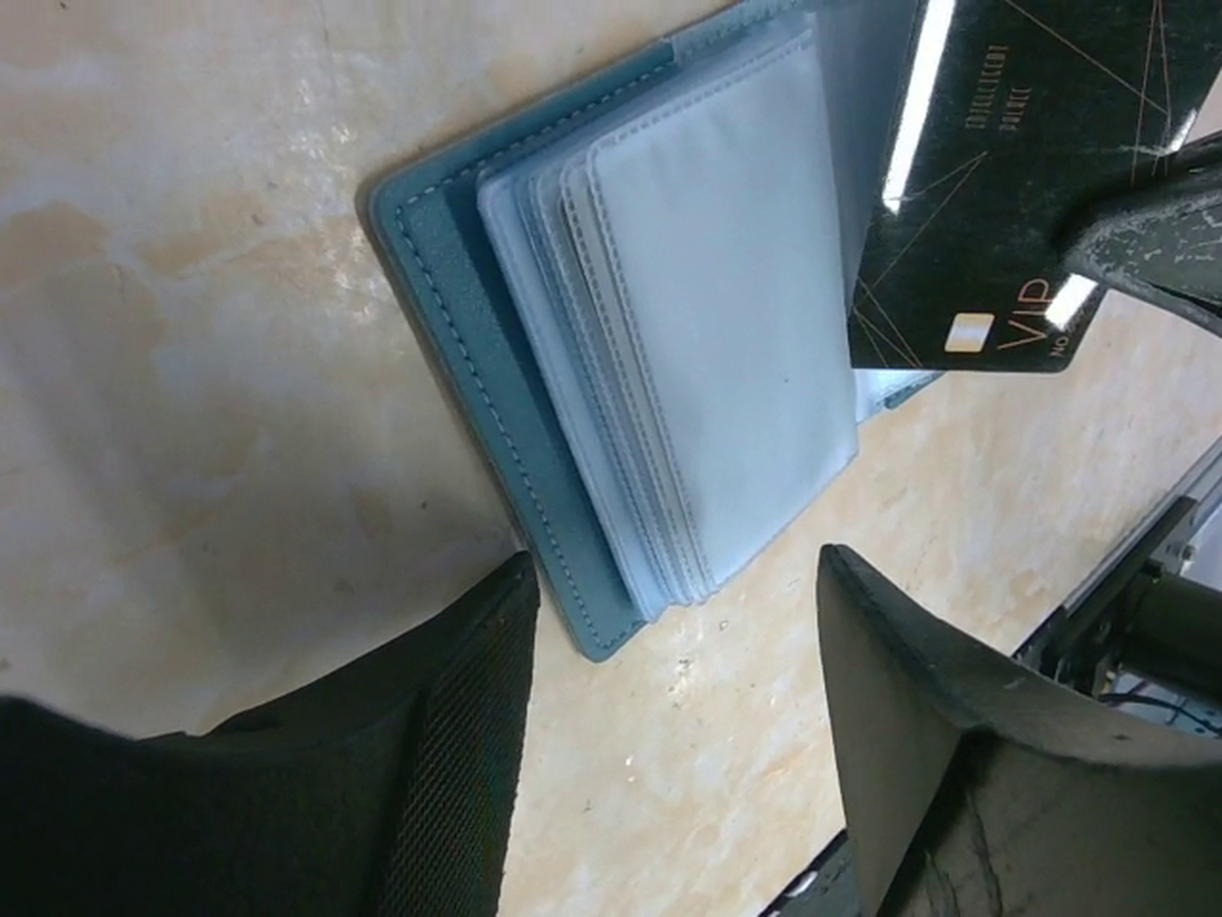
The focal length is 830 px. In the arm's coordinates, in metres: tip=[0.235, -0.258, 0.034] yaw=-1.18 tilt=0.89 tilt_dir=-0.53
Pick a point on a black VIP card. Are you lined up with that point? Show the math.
Black VIP card: pixel (1058, 85)
Where the gripper would land if lowered vertically: (630, 540)
Error right in the picture: about 0.065 m
Error up in the picture: about 0.081 m
Picture right, in the arm's axes = (cos(yaw), sin(yaw)) = (cos(-1.18), sin(-1.18)) = (0.381, -0.925)
Picture up, in the arm's axes = (-sin(yaw), cos(yaw)) = (0.925, 0.381)
Move = error right * picture right + error up * picture up = 0.065 * (0.381, -0.925) + 0.081 * (0.925, 0.381) = (0.100, -0.029) m
Target = tip + move = (0.235, -0.258) + (0.100, -0.029) = (0.335, -0.287) m
Distance to move = sqrt(0.100^2 + (-0.029)^2) = 0.104 m
Lined up (within 0.02 m)? 0.104 >= 0.02, so no
